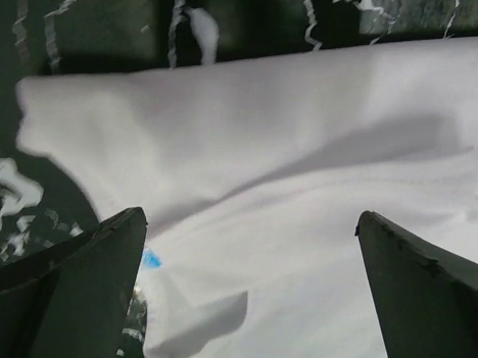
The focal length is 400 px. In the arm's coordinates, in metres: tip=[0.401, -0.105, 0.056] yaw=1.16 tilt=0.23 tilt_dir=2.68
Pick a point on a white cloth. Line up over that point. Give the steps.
White cloth: at (252, 161)
Where the gripper would land: (253, 145)
Offset right in the picture ≈ 0.000 m
Offset up in the picture ≈ -0.010 m
Picture right, in the arm's axes = (cos(yaw), sin(yaw)) = (cos(1.16), sin(1.16)) = (0.399, 0.917)
Picture up, in the arm's axes = (-sin(yaw), cos(yaw)) = (-0.917, 0.399)
Move = offset right * picture right + offset up * picture up = 0.000 * (0.399, 0.917) + (-0.010) * (-0.917, 0.399) = (0.009, -0.004) m
New position = tip + move = (0.401, -0.105) + (0.009, -0.004) = (0.410, -0.109) m
Distance to move = sqrt(0.009^2 + (-0.004)^2) = 0.010 m
Lined up to begin with (within 0.02 m)? 0.010 < 0.02, so yes
